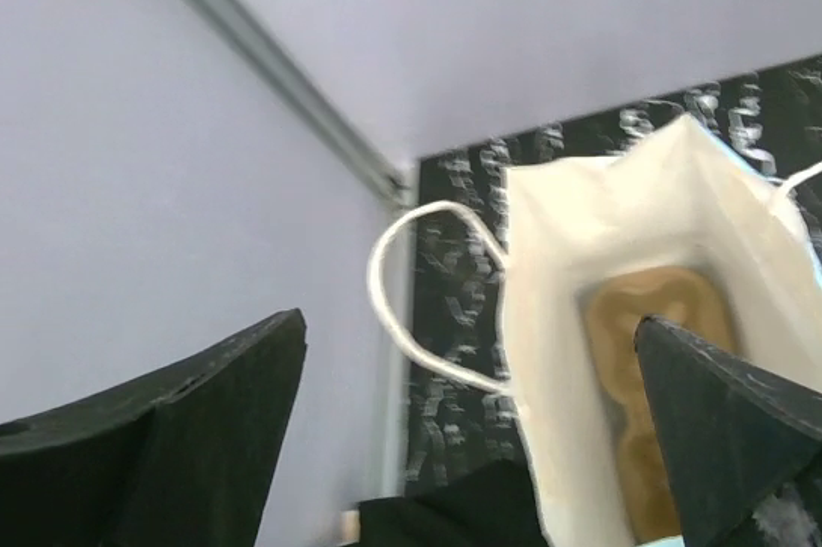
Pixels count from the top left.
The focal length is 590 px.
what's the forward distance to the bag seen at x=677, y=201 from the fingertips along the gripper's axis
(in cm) 18.7 centimeters forward.
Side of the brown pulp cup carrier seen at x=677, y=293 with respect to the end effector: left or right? My answer: right.
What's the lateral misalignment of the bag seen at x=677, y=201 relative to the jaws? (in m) From here, 0.129 meters to the right.
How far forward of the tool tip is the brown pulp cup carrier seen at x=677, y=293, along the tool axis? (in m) 0.198 meters along the approach axis.
